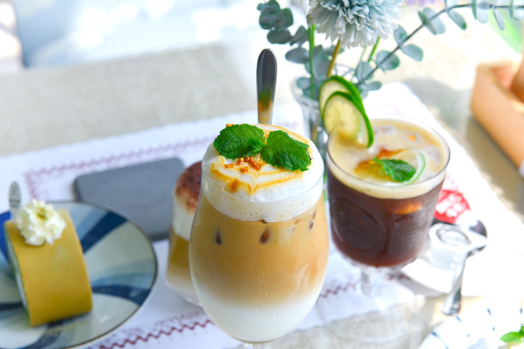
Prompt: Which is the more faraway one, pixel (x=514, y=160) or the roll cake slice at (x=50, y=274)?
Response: pixel (x=514, y=160)

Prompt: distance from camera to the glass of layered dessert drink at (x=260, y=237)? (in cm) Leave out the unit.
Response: 52.6

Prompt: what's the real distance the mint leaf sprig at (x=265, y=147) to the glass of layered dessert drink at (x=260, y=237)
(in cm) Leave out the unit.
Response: 5.4

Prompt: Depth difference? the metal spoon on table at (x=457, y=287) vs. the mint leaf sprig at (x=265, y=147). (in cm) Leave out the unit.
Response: 12.5

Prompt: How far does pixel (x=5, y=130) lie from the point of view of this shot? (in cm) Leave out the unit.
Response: 84.1

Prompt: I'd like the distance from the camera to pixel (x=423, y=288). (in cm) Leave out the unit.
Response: 66.9

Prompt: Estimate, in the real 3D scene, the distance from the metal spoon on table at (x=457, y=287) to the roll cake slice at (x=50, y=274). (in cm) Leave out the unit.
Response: 29.7

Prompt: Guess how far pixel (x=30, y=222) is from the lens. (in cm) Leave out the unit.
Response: 62.7

